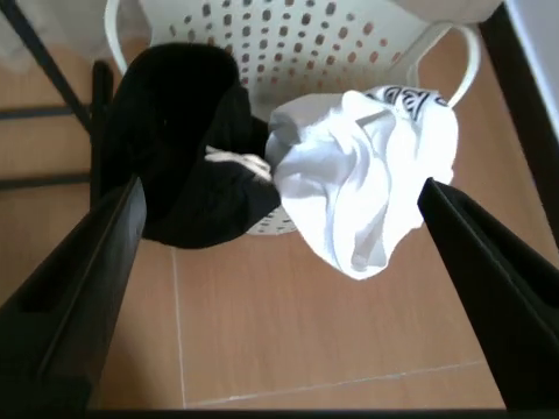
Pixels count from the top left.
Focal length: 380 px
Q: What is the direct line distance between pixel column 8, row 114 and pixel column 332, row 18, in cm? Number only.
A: 70.4
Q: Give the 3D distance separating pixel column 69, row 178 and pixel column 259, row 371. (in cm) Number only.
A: 54.2
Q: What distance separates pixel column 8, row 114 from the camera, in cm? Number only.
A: 78.4
